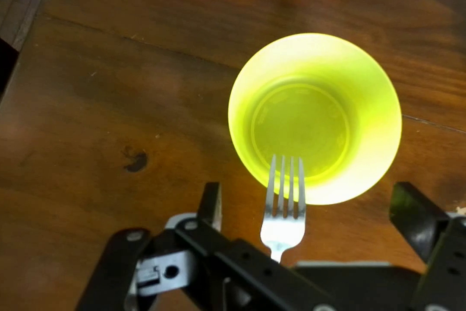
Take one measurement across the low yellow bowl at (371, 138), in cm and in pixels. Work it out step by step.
Real size ≈ 12.0 cm
Edge pixels: (234, 83), (397, 152)
Size in pixels = sqrt((397 - 234)^2 + (152 - 83)^2) = 177 px
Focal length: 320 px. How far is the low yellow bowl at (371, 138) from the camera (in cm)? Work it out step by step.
Distance = focal length * real size / size in pixels = 320 * 12.0 / 177 = 21.7 cm
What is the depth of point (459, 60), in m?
0.283
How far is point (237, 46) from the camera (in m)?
0.270
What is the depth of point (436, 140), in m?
0.270
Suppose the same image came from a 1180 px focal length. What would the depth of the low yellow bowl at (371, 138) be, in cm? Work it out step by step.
Distance = focal length * real size / size in pixels = 1180 * 12.0 / 177 = 80.0 cm
